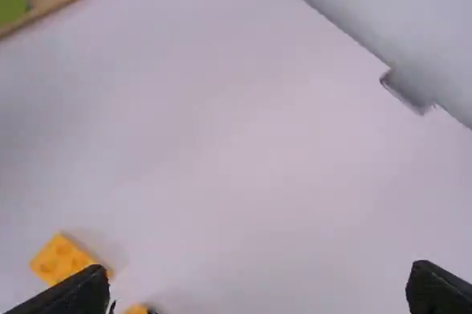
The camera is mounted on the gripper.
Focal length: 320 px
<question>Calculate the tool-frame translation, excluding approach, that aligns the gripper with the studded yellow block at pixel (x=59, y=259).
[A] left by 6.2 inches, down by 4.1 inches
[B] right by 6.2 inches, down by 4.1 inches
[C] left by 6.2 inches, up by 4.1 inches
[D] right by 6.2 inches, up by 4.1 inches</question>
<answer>A</answer>
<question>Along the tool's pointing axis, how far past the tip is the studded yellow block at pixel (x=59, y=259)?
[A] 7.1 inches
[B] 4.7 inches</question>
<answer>B</answer>
